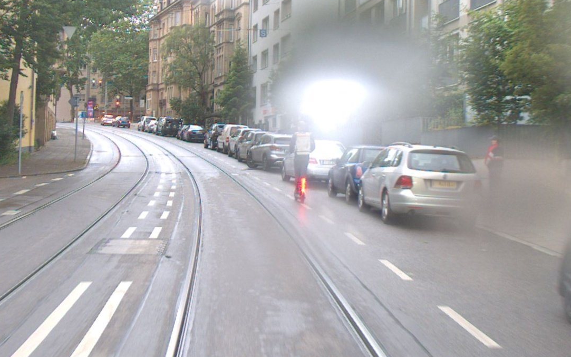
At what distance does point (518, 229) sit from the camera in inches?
623

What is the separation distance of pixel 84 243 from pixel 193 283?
3.52 metres

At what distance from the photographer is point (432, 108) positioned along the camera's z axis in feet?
115

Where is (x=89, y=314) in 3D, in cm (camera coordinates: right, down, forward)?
(-164, 109, 717)

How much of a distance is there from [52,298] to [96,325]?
4.60ft

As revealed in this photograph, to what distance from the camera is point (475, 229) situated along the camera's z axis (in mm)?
16087

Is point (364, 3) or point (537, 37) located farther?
point (364, 3)

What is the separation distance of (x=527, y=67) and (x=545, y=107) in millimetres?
1068

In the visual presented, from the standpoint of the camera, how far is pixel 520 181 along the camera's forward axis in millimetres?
23025

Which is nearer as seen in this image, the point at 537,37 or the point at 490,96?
the point at 537,37

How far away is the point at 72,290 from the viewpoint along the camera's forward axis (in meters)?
8.30

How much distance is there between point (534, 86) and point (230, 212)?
27.2 feet

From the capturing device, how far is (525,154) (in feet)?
75.9

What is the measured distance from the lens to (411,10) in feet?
145

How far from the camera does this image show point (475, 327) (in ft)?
23.8

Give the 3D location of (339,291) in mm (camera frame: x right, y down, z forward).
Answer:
(535, 1064, 8492)

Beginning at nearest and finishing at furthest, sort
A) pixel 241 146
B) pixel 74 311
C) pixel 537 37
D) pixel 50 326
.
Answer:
pixel 50 326 < pixel 74 311 < pixel 537 37 < pixel 241 146

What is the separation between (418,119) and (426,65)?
20.4 ft

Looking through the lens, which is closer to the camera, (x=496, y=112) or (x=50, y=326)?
(x=50, y=326)

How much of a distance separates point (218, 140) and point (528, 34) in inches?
1581

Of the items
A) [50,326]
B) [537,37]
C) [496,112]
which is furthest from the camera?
[496,112]

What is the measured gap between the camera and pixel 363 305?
25.8 feet

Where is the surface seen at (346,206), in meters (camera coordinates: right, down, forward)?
(1.41, 0.62, 19.87)
